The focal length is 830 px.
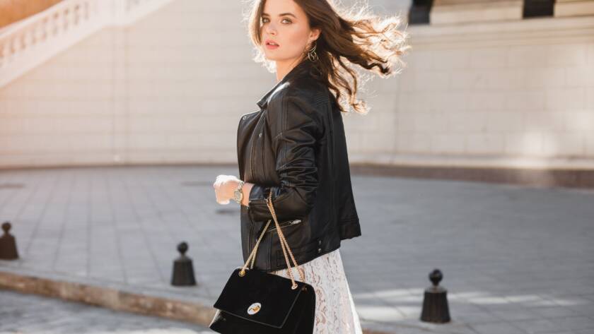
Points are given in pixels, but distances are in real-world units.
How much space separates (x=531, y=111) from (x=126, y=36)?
9.82m

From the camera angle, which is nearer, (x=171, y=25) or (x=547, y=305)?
(x=547, y=305)

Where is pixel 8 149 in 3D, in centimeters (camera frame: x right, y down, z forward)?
(-673, -41, 1933)

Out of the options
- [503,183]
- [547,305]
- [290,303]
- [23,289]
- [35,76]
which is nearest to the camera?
[290,303]

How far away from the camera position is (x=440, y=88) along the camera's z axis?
16594mm

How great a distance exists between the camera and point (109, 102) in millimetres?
19984

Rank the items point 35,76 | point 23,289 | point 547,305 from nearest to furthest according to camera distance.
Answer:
point 547,305 → point 23,289 → point 35,76

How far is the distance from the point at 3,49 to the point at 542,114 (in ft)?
40.2

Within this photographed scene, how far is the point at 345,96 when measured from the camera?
3178 millimetres

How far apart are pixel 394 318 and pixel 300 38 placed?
3333mm

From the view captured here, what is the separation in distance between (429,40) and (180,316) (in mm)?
11304

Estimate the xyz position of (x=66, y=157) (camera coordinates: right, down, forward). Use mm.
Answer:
(-5502, -220, 19828)

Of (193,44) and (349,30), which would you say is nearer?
(349,30)

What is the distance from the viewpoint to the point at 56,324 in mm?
6441

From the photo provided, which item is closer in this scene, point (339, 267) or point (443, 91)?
point (339, 267)

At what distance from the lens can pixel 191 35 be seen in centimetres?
2028

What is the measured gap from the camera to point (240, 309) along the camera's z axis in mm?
2945

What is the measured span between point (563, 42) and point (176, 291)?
10836 mm

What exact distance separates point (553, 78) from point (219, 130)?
837 centimetres

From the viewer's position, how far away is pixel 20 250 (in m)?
8.80

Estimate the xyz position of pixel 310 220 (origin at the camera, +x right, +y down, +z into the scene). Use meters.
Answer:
(0.05, 0.19, 2.96)

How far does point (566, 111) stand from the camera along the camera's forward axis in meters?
15.4

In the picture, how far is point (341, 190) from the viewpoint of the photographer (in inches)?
123
